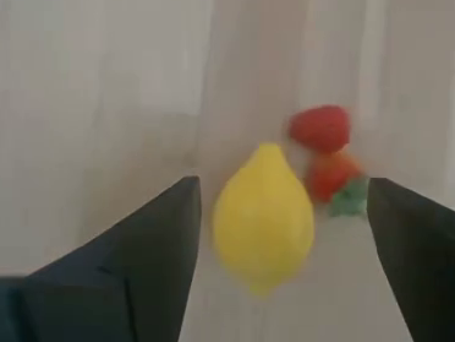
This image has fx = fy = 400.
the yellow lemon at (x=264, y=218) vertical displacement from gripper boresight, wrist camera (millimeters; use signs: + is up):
-23
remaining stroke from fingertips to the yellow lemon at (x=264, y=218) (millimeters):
28
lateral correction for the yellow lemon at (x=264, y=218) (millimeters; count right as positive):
-2
